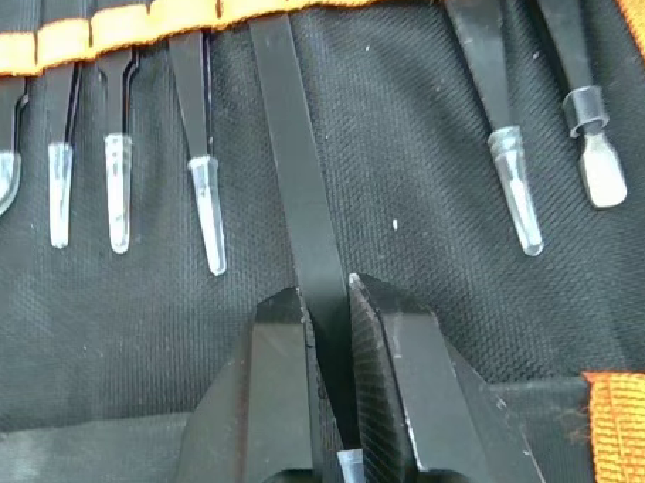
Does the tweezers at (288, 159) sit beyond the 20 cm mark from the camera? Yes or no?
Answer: No.
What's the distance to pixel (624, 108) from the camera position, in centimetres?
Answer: 11.3 cm.
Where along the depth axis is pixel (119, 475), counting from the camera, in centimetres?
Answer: 9.4 cm.
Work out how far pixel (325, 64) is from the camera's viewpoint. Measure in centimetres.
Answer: 12.2 cm.
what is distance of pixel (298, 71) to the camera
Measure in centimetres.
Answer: 12.2 cm.
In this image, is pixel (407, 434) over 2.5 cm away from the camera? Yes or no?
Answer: Yes.
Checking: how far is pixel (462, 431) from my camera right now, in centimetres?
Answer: 6.2 cm.
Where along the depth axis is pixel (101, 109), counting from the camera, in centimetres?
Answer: 12.4 cm.
